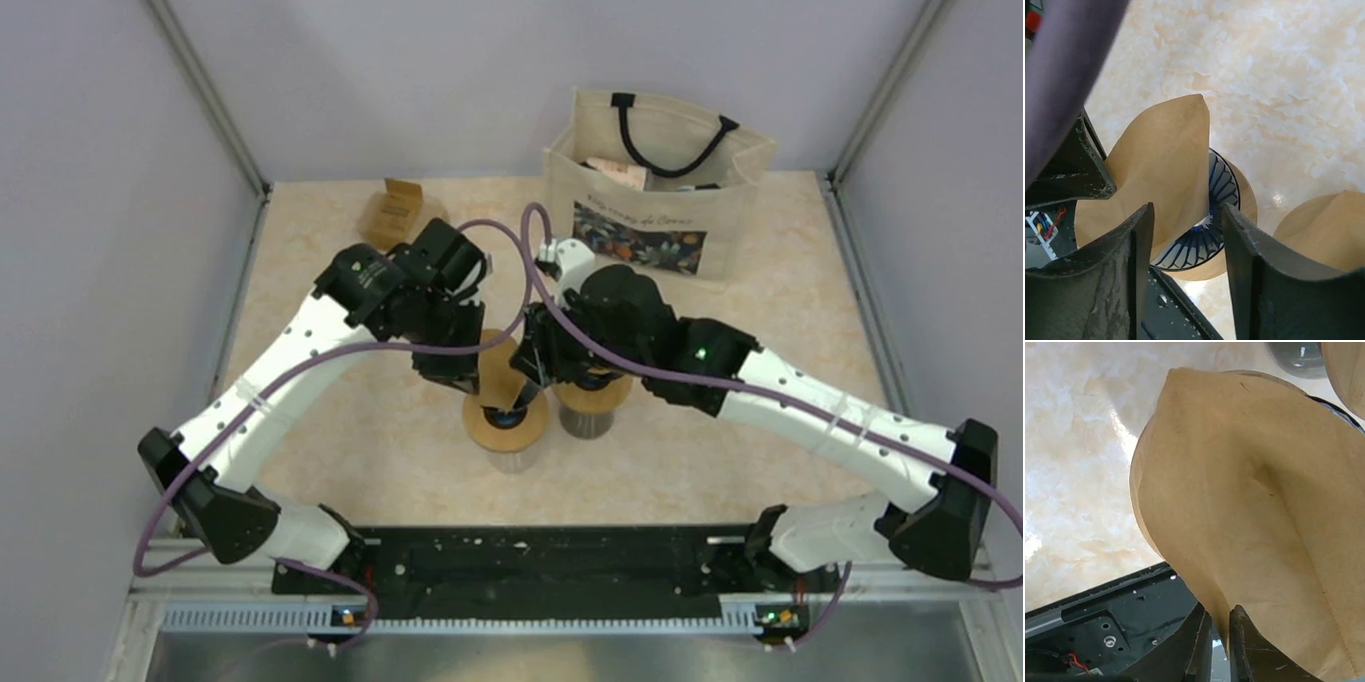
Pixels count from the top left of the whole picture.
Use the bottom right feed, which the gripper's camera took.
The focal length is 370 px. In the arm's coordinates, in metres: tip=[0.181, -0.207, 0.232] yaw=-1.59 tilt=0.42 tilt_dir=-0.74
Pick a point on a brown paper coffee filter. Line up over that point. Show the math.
Brown paper coffee filter: pixel (1287, 519)
Spot straight below the gripper: (1150, 461)
Gap right in the picture: about 0.041 m
Gap up in the picture: about 0.024 m (measured in the arm's xy plane; from this camera angle, the point appears below the landing spot)
Picture right, in the arm's axes = (cos(yaw), sin(yaw)) = (cos(-1.59), sin(-1.59)) = (-0.019, -1.000)
Picture up, in the arm's axes = (-sin(yaw), cos(yaw)) = (1.000, -0.019)
Move = gap right * picture right + gap up * picture up = 0.041 * (-0.019, -1.000) + 0.024 * (1.000, -0.019) = (0.023, -0.041) m
Target = tip + move = (0.181, -0.207) + (0.023, -0.041) = (0.204, -0.248) m
Length of the move = sqrt(0.023^2 + (-0.041)^2) = 0.047 m
Lined up to begin with (within 0.02 m)? 0.047 >= 0.02, so no
